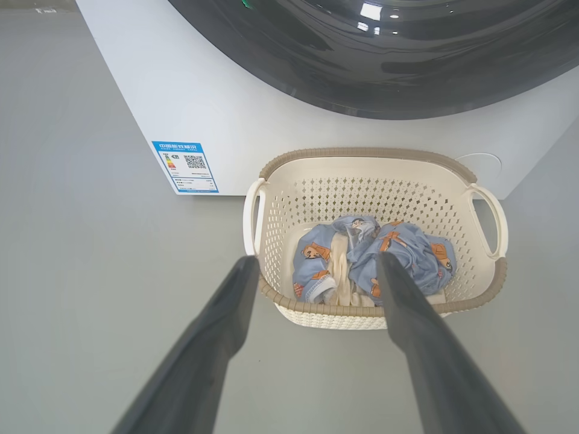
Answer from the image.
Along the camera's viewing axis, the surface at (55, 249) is 0.49 m out.
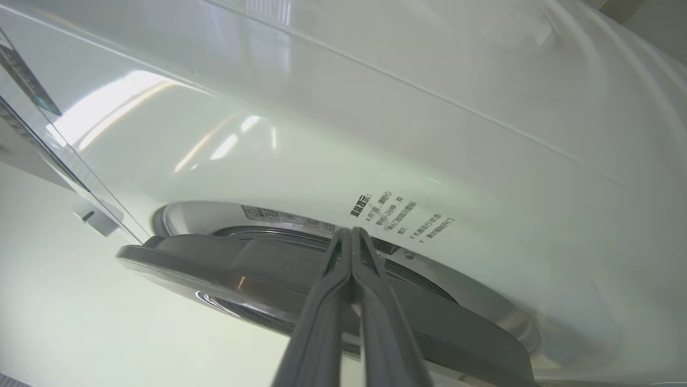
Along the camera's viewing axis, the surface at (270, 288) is 0.15 m out.
